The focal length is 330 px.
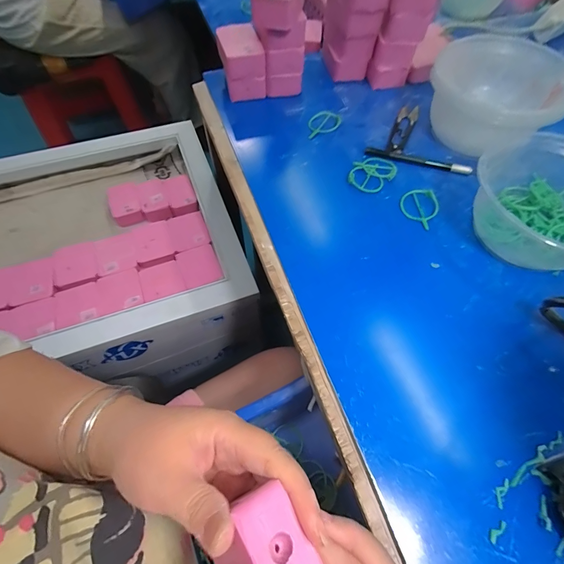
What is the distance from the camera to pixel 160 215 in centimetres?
55.4

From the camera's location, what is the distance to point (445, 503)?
0.21 metres

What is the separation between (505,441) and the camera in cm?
22.8

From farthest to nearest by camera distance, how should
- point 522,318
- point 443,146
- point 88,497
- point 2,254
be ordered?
point 2,254 > point 443,146 > point 522,318 > point 88,497

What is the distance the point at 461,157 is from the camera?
0.38 meters

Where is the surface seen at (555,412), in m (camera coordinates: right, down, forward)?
(0.196, 0.093, 0.239)

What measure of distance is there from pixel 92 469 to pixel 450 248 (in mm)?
330

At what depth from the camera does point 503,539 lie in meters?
0.20

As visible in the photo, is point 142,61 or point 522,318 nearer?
point 522,318

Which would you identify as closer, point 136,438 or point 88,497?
point 136,438

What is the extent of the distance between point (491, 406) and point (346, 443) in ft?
0.35

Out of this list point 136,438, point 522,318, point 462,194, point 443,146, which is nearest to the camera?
point 136,438

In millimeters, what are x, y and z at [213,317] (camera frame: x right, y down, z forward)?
(-98, 51, 477)

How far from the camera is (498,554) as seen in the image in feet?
0.65

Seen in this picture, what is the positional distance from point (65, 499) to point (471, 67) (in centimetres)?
52.1

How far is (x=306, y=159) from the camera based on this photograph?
14.37 inches

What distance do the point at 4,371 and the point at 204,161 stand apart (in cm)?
43.9

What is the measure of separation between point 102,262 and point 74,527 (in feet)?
1.25

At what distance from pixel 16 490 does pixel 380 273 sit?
0.936 ft

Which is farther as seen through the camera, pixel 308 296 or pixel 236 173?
pixel 236 173

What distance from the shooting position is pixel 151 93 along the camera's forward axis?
1217mm

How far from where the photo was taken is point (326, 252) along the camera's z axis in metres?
0.30

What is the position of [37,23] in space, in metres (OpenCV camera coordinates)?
(-0.630, -0.665, 0.859)
